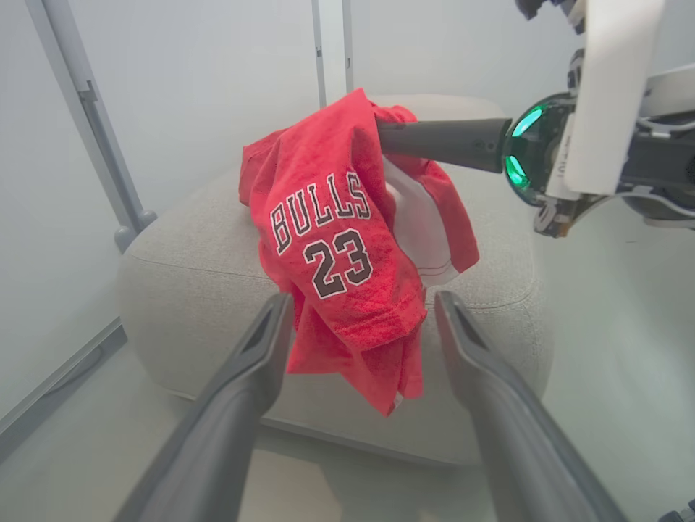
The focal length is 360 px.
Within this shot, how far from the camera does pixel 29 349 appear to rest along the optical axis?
0.605m

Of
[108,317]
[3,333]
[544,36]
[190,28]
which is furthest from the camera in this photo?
[544,36]

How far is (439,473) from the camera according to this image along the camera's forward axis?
0.525 m

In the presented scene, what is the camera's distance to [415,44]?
1.294 m

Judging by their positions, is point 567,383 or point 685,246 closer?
point 567,383

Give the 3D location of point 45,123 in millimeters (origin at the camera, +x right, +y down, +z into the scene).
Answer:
(-495, -225, 599)

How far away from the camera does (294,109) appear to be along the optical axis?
1359mm

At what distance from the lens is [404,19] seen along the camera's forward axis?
4.135 ft

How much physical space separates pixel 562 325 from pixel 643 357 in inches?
6.35

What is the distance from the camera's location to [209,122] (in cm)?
96.4

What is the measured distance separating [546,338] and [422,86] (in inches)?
49.88

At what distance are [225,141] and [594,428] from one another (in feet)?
3.594

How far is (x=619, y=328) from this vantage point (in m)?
0.735

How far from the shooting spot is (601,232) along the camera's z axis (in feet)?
3.502

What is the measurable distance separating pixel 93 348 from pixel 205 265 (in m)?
0.481

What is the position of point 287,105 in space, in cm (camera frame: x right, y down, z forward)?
(-21.4, -55.8, 130.6)

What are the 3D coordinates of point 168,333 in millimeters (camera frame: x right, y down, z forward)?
(-229, 94, 461)

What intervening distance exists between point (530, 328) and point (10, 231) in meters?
0.755

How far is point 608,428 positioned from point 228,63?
47.52 inches

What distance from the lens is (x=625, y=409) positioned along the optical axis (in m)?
0.576

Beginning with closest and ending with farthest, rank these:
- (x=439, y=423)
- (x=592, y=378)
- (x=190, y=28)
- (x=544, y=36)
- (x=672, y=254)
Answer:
(x=439, y=423), (x=592, y=378), (x=190, y=28), (x=672, y=254), (x=544, y=36)

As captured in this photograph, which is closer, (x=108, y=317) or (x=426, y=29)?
(x=108, y=317)
